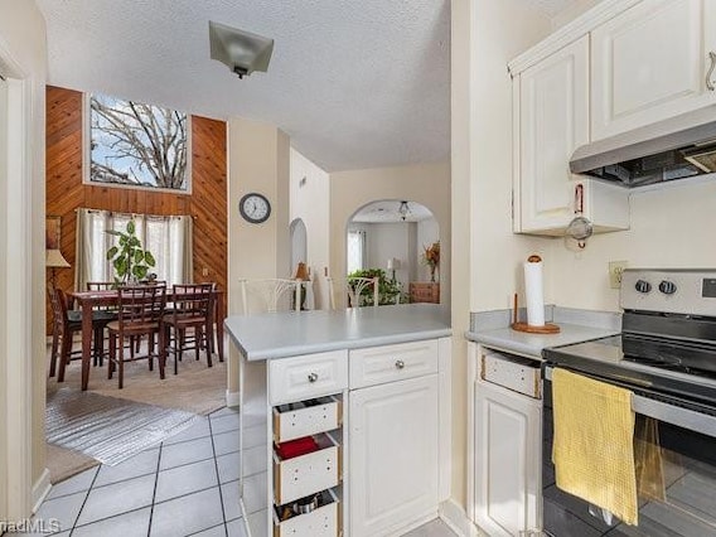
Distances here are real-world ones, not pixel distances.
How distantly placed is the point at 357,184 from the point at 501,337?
169 inches

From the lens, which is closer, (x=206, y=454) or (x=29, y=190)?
(x=29, y=190)

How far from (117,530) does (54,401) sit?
2.10 m

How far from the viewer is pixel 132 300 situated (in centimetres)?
365

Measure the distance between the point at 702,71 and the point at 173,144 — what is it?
7.59 m

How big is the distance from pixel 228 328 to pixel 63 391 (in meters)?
2.76

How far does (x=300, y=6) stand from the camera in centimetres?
180

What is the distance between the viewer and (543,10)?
5.80 ft

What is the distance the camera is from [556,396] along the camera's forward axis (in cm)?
110

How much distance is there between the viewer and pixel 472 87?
1.54 meters

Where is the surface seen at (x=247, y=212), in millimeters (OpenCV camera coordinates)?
(-997, -511, 3406)

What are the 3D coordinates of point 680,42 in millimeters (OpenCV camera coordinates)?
(1004, -704, 1104)

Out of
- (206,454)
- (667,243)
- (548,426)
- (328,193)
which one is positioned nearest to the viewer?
(548,426)

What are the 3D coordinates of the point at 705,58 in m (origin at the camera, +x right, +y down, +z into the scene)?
(1.03, -0.62, 1.05)

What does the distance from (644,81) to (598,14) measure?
0.33 meters

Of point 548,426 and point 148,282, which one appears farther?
point 148,282

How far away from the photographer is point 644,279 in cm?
138

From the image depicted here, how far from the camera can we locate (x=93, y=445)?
2.40m

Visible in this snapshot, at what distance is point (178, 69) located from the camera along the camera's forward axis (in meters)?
2.44

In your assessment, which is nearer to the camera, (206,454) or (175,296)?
(206,454)

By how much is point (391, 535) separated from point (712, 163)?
181cm

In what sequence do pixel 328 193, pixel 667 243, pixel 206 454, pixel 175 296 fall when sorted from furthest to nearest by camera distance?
pixel 328 193
pixel 175 296
pixel 206 454
pixel 667 243

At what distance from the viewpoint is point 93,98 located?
635 cm
